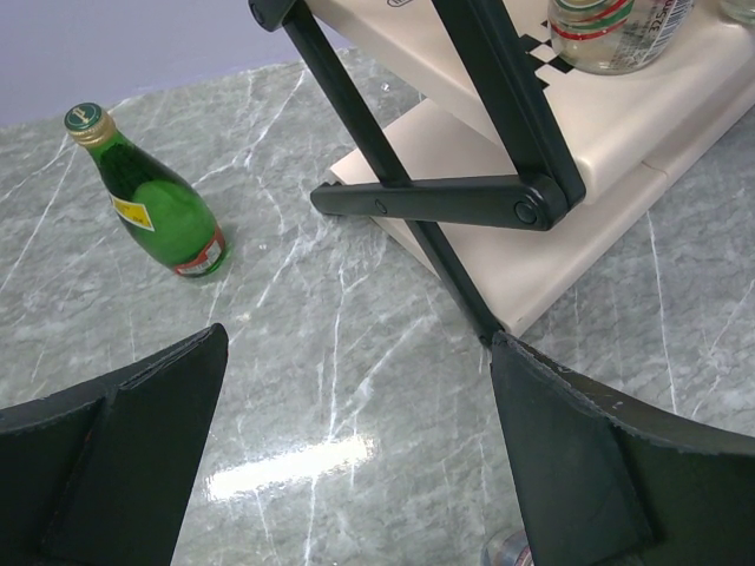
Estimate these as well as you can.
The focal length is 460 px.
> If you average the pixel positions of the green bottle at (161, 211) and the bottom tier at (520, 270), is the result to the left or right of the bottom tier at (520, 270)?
left
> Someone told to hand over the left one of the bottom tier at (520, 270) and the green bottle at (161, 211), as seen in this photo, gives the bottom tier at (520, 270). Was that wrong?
yes
